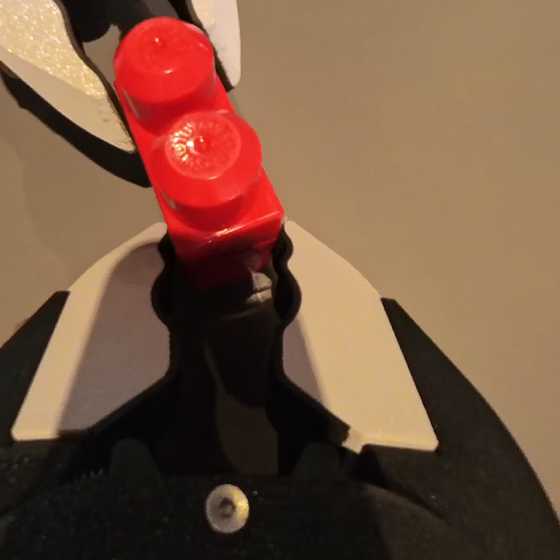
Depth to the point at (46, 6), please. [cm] 8.8 cm
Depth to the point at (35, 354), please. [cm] 7.0 cm
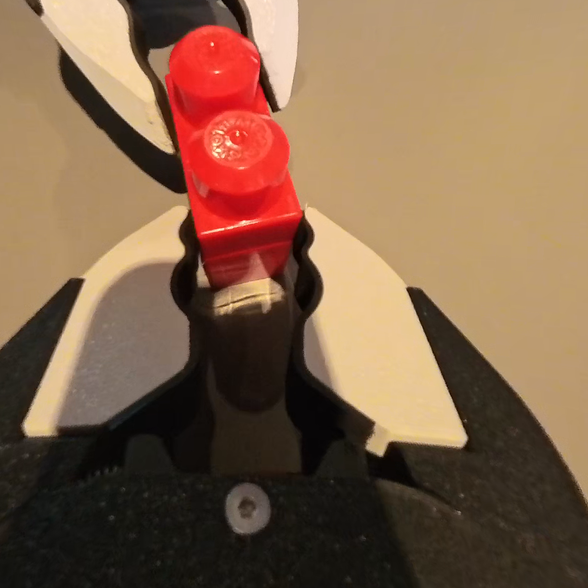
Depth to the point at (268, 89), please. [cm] 12.0 cm
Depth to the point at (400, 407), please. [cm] 7.4 cm
